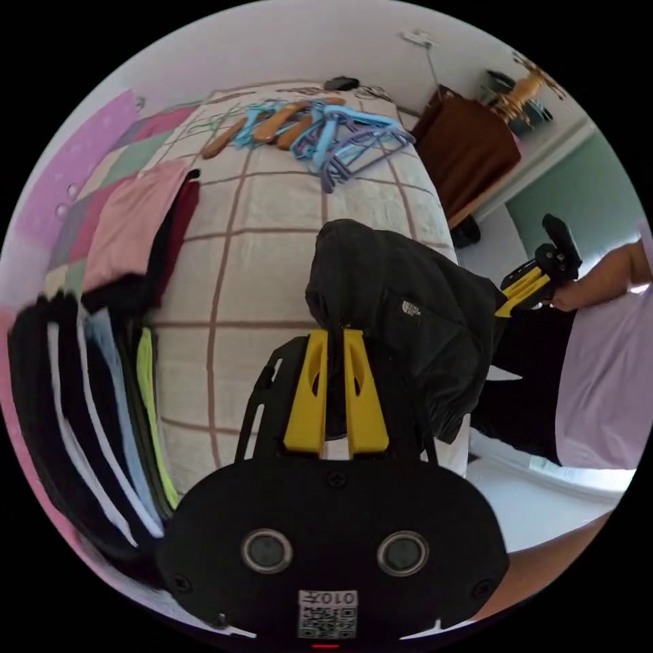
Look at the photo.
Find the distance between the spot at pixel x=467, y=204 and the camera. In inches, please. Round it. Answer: 25 inches
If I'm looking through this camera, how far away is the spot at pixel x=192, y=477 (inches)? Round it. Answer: 11 inches
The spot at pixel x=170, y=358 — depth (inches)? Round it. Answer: 12 inches
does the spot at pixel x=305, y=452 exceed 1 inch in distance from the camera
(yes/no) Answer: yes
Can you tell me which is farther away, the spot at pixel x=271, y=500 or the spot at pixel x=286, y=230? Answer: the spot at pixel x=286, y=230
